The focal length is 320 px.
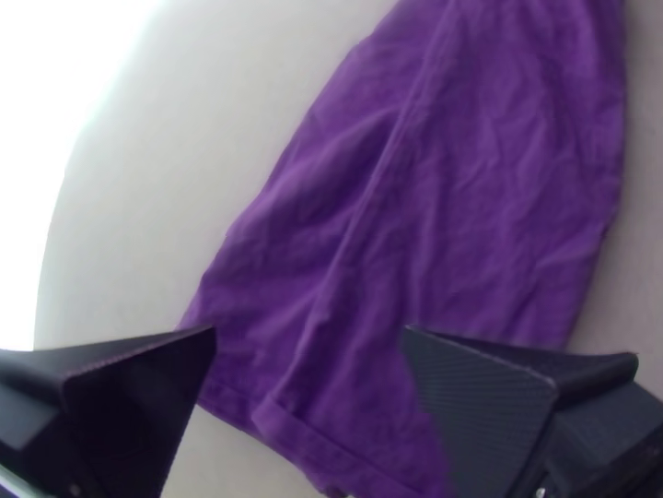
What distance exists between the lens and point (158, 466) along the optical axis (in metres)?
0.062

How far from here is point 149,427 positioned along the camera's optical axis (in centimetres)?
6.0

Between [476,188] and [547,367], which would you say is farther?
[476,188]

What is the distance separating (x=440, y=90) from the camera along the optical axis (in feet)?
0.476

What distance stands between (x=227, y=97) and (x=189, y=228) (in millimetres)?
100

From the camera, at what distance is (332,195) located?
0.164 m

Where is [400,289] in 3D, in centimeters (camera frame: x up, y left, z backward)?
(-1.9, -3.2, -14.6)

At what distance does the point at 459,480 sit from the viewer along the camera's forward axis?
0.067 m

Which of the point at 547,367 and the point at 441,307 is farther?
the point at 441,307

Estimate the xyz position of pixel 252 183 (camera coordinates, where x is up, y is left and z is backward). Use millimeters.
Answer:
(41, 48, -189)

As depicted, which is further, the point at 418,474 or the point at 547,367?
the point at 418,474

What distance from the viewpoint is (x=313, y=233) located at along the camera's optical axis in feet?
0.551

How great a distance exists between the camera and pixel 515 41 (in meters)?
0.127

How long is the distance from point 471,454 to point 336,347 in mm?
92

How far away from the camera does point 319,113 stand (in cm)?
17.8

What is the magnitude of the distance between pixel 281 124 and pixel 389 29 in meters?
0.098

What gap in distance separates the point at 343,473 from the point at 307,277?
109 mm
